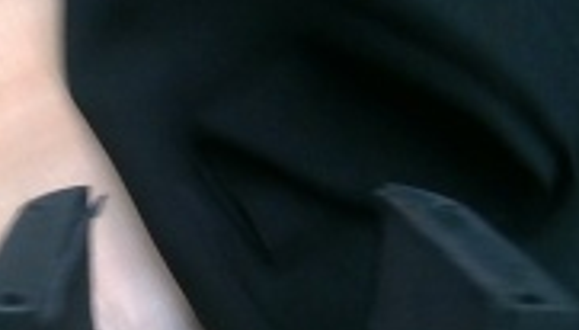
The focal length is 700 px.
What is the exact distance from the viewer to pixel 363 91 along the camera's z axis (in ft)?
0.565

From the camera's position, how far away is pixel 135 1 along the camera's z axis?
176 mm

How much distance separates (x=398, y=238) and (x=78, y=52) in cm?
10.4

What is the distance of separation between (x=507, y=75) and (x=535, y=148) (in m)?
0.017

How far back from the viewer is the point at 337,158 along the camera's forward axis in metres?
0.158

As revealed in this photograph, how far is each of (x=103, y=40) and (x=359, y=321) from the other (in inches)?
3.75

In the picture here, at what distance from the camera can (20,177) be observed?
150 millimetres

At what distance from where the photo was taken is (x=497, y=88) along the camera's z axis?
0.513ft

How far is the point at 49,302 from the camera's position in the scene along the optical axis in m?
0.070

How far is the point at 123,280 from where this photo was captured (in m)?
0.133

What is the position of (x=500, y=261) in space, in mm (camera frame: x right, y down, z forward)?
(24, 11, 85)

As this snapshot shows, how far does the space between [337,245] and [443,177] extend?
35mm

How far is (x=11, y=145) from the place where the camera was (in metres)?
0.154

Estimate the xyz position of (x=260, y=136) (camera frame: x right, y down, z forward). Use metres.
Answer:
(-0.007, -0.006, 0.160)

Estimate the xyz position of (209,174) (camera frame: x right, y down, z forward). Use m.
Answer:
(-0.018, 0.002, 0.155)

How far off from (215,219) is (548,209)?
73mm

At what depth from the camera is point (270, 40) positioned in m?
0.175

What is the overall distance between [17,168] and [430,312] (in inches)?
4.00
